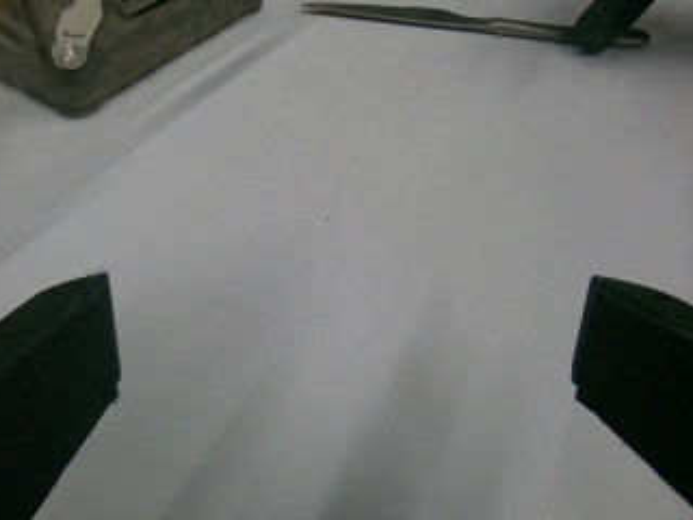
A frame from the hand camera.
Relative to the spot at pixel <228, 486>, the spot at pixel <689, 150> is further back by 14.0 cm.
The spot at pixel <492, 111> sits 25.1 cm from the camera.
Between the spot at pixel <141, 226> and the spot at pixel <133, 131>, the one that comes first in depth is the spot at pixel <141, 226>.
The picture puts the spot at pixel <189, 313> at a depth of 14.8 cm.
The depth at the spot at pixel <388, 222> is 18.9 cm.
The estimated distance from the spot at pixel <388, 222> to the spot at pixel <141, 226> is 9.4 cm.
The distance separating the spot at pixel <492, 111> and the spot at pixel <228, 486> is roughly 21.7 cm.
